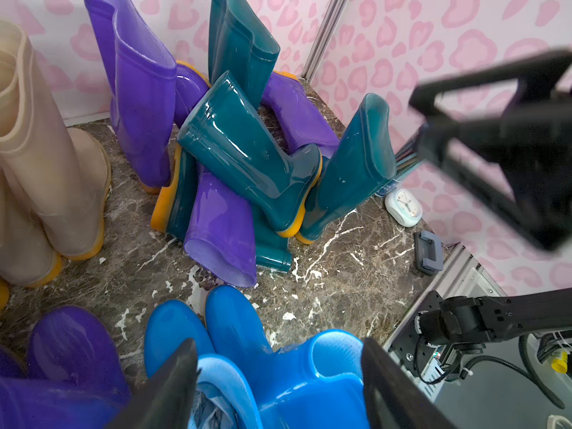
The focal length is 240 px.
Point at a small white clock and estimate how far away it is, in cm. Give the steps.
Location: (404, 206)
Opposite edges: (390, 192), (417, 222)
Size in the image = √((417 − 390)² + (222 − 192)²) = 40 px
True size ≈ 10.5 cm
Distance from the camera = focal length × true size ÷ size in the image = 240 × 10.5 ÷ 40 = 63.0 cm
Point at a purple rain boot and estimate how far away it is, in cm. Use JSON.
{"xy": [303, 124], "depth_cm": 62.6}
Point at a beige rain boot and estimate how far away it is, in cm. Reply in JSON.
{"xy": [5, 224], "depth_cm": 25.4}
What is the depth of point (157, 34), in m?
0.504
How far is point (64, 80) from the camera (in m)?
0.465
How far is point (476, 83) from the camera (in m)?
0.147
